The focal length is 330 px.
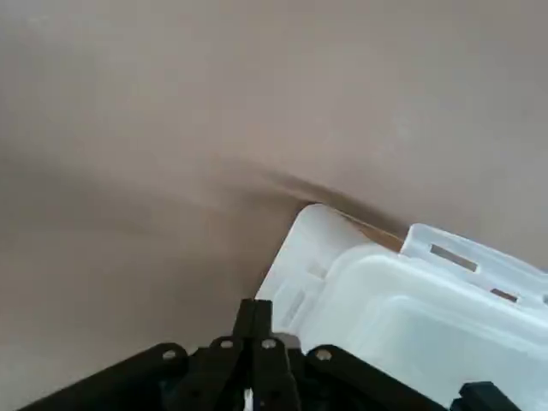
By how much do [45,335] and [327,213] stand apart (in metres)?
0.26

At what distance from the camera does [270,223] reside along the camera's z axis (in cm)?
28.2

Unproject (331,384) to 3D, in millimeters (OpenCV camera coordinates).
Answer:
(16, 50, 94)

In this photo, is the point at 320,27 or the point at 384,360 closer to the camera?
the point at 384,360

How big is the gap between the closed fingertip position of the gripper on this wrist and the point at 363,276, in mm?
59

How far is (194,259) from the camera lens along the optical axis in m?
0.28

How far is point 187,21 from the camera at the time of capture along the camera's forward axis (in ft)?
0.73

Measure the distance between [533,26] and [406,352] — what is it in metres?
0.28

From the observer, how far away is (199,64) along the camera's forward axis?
23.3 centimetres

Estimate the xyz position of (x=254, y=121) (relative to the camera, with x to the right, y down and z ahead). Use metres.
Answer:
(-0.016, -0.068, 0.252)

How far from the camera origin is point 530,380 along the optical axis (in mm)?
189

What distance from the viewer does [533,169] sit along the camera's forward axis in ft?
1.02

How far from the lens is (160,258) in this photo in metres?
0.28

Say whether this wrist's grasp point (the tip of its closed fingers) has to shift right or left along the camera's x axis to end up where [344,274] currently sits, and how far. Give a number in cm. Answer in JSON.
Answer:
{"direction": "right", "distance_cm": 4.5}

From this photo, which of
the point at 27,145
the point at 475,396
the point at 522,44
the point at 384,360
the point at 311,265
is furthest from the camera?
the point at 522,44

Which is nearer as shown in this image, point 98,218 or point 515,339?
point 515,339

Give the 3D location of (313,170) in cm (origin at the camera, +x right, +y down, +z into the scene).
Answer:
(3.2, -3.2, 27.4)

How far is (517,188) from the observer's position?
0.32 m

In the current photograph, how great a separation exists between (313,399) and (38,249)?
0.823ft

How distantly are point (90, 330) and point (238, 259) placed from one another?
14.2cm

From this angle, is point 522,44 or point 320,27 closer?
point 320,27

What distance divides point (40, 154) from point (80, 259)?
8.5 centimetres

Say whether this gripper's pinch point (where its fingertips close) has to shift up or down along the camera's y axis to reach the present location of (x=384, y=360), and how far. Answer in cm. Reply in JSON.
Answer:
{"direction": "down", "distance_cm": 2.6}

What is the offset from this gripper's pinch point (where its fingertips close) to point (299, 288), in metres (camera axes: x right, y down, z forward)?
(0.023, -0.001, 0.053)

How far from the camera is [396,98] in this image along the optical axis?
0.872ft

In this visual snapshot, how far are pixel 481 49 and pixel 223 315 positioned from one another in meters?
0.31

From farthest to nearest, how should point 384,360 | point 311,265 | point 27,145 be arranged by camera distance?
point 27,145 → point 311,265 → point 384,360
